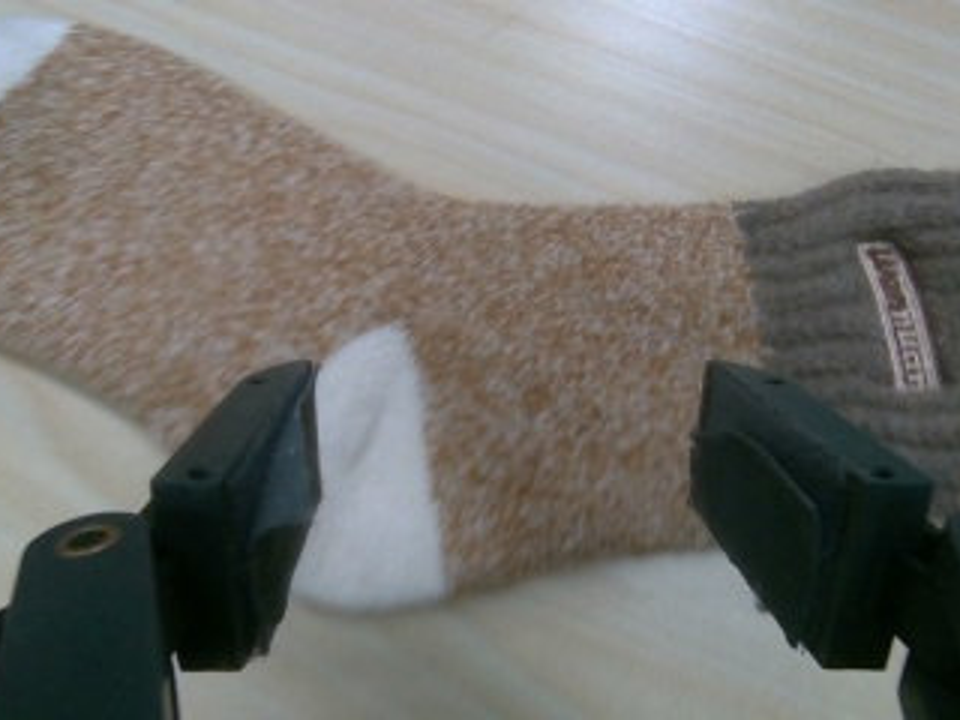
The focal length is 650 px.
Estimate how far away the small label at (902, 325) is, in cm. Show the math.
Actual span ~ 3.9 cm
Edges: (880, 244), (921, 389)
Span in the image = sqrt((921 - 880)**2 + (389 - 244)**2) = 151 px
Distance = focal length * actual span / span in the image = 650 * 3.9 / 151 = 16.8 cm
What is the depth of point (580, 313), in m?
0.171
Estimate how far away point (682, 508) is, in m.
0.153
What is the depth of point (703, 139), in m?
0.188
